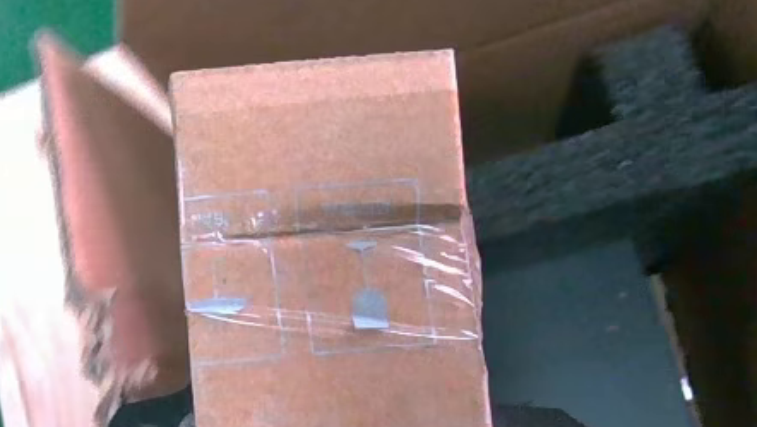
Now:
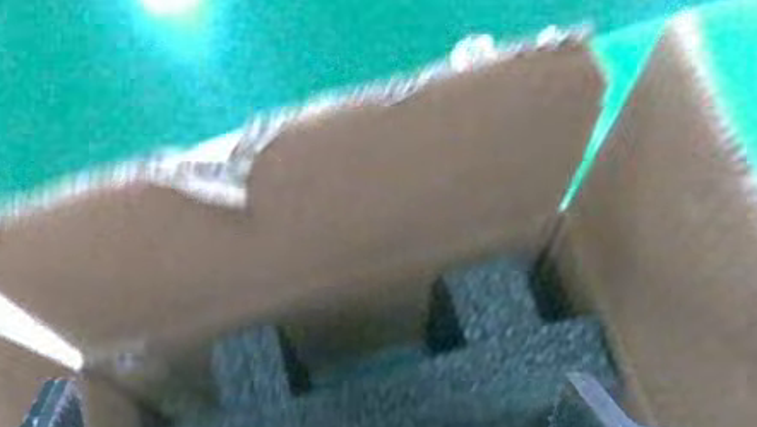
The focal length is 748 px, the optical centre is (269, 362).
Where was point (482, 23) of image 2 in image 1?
out of view
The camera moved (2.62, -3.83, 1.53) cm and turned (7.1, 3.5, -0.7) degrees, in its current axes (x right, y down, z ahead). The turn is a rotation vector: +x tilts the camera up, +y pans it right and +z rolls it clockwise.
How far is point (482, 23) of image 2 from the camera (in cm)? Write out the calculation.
Same point in image 1: out of view, so can't triangulate
Depth ~ 43.6 cm
